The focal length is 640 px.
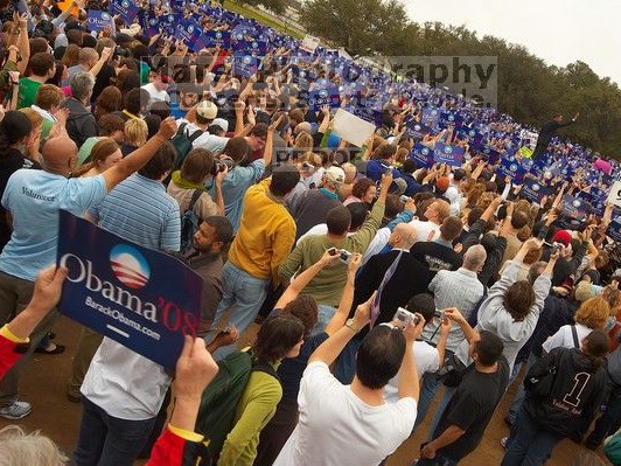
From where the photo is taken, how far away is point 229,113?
9.90m

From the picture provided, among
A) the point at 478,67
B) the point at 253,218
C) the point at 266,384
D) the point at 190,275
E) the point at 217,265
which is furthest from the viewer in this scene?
the point at 478,67

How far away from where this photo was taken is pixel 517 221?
7567mm

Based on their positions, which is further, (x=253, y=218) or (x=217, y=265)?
(x=253, y=218)

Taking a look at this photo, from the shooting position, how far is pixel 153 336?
89.1 inches

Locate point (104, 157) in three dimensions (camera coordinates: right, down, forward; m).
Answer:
(-1.51, -0.56, 4.75)

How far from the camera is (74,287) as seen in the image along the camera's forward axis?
2.42 metres

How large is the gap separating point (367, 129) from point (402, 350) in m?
7.20

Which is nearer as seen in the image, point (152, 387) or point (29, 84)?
point (152, 387)

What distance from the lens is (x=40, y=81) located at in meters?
6.87

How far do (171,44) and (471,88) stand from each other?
129ft

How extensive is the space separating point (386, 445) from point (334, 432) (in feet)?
0.80

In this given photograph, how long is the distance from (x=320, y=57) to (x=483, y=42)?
47439 millimetres

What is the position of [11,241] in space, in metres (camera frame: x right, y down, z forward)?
(-1.95, 0.05, 4.22)

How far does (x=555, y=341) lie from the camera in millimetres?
5836

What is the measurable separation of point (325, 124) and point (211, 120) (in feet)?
13.7

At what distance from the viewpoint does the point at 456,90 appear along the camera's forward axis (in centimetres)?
4737

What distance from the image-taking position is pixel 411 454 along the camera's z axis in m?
5.75

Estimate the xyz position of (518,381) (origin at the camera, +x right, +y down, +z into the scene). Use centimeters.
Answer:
(262, 186, 806)

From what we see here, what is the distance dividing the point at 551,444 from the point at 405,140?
10.3m

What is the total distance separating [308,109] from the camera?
13.9 m

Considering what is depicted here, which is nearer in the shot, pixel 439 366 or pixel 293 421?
pixel 293 421

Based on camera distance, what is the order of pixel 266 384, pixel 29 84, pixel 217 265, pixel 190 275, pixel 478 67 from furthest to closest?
pixel 478 67 → pixel 29 84 → pixel 217 265 → pixel 266 384 → pixel 190 275
